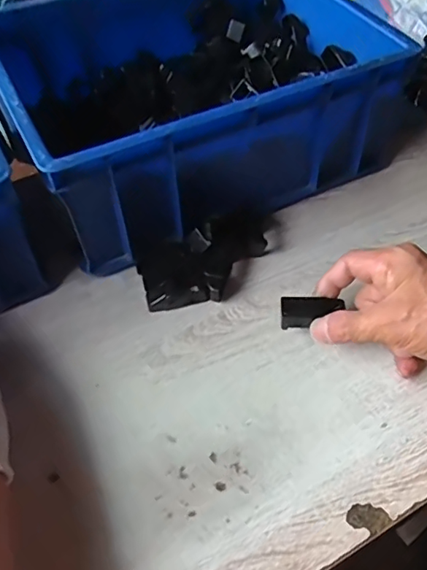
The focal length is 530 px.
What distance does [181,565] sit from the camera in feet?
1.060

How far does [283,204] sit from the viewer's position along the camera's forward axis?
1.719ft

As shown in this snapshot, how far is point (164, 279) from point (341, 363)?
0.530 ft

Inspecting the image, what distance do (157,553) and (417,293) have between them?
241 mm

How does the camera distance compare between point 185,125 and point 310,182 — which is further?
point 310,182

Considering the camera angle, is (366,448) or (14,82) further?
(14,82)

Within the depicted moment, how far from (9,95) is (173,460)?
0.304m

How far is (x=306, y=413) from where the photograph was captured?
384 millimetres

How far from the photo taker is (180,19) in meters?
0.595

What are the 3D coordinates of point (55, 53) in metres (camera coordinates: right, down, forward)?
(-0.165, -0.243, 0.572)

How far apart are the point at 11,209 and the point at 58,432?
0.531 feet

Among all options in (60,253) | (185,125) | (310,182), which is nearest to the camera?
(185,125)

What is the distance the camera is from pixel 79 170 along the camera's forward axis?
384 mm

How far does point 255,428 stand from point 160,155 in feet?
0.709

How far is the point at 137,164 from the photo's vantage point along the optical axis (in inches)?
15.97

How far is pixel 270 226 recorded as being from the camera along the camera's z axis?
0.505m

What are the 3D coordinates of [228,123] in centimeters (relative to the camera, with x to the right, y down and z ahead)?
(1.2, -12.6, 41.9)

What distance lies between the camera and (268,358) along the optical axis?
414 millimetres

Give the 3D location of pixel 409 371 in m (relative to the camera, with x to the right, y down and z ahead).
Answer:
(0.146, 0.064, 0.387)

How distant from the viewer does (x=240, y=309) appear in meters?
0.447

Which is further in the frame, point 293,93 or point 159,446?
point 293,93

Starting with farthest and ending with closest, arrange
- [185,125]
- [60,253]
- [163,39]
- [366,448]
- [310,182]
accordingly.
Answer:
[163,39] → [310,182] → [60,253] → [185,125] → [366,448]

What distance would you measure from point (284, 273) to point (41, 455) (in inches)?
9.62
